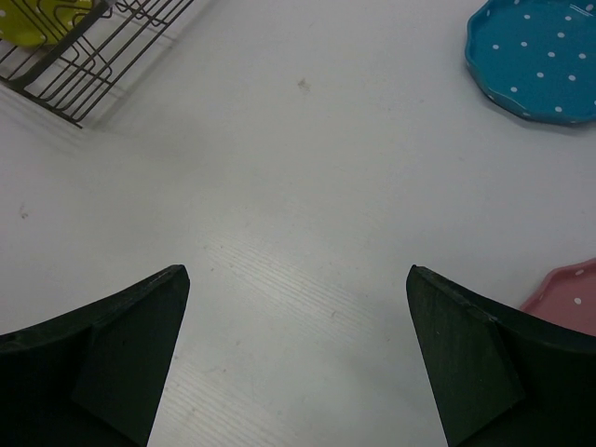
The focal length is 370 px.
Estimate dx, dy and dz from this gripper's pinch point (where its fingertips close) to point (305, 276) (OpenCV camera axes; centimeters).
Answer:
(1.1, 3.2, 20.8)

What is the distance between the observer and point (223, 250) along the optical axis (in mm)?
373

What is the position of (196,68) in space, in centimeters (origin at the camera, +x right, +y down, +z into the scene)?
(-12.4, -19.5, 46.3)

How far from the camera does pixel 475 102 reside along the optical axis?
1.346 feet

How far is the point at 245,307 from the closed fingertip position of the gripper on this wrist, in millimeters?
216

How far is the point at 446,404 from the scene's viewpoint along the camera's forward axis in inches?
4.31

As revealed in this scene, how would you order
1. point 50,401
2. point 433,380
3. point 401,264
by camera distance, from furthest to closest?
point 401,264 > point 433,380 > point 50,401

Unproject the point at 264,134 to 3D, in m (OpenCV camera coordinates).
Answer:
(-0.034, -0.100, 0.418)

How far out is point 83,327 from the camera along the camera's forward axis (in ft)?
0.274

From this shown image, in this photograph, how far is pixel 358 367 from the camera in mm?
324

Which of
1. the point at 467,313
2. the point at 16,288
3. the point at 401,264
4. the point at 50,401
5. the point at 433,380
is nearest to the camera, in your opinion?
the point at 50,401

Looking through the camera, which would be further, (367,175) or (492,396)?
(367,175)

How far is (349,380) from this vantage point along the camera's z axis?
12.62 inches

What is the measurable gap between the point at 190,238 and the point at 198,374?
13.2cm

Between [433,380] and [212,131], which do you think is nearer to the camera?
[433,380]

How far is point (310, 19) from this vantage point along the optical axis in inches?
18.76

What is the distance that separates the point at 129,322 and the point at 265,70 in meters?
0.412

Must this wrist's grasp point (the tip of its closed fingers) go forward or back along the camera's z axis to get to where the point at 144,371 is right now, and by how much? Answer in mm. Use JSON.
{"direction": "back", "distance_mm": 39}

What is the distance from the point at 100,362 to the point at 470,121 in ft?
1.387

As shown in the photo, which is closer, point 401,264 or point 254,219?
point 401,264

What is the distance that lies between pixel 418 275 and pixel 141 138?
39.3cm

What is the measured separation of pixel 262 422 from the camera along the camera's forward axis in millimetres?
314

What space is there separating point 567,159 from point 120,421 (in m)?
0.449

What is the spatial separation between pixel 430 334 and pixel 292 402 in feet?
0.771

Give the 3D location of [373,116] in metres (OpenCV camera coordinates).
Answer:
(0.090, -0.119, 0.414)

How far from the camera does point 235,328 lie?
0.345 meters

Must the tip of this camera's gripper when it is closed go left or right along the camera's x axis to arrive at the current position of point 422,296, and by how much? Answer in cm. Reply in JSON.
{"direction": "right", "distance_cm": 4.5}
